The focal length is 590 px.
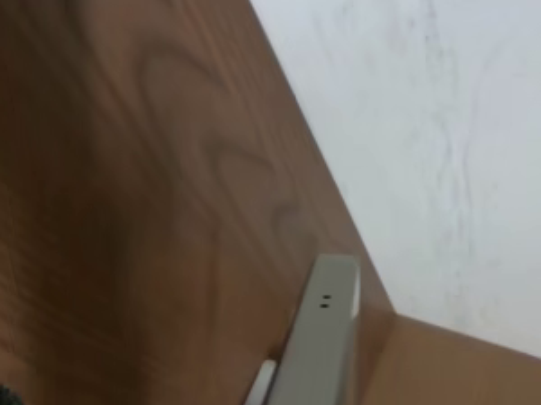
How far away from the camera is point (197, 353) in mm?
508

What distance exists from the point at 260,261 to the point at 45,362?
24.6cm

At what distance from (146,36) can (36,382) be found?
22.2 centimetres

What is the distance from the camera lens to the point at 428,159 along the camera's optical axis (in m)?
0.552

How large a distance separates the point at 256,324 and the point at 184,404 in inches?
4.61

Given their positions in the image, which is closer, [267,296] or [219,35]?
[219,35]

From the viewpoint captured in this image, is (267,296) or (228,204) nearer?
(228,204)

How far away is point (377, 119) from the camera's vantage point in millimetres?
529

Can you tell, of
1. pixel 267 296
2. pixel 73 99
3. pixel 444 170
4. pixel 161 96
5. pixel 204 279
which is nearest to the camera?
pixel 73 99

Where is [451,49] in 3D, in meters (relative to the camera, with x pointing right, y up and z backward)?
(0.128, 0.108, -0.408)

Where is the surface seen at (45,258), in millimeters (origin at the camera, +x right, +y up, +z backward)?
(-128, -32, -342)

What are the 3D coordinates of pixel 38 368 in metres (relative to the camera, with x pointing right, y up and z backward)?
(-0.139, -0.100, -0.357)

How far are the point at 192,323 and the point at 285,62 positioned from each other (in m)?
0.237

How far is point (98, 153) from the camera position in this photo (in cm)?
35.9

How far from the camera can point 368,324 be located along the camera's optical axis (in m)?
0.928

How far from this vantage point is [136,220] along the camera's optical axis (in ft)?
1.317

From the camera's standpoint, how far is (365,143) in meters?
0.575

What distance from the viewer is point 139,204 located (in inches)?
15.80

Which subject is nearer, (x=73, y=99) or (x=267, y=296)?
(x=73, y=99)

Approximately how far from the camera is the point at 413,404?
0.957 m

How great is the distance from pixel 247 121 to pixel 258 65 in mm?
47

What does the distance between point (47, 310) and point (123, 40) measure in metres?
0.167

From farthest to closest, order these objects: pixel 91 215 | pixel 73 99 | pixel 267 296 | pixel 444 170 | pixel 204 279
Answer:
1. pixel 267 296
2. pixel 444 170
3. pixel 204 279
4. pixel 91 215
5. pixel 73 99
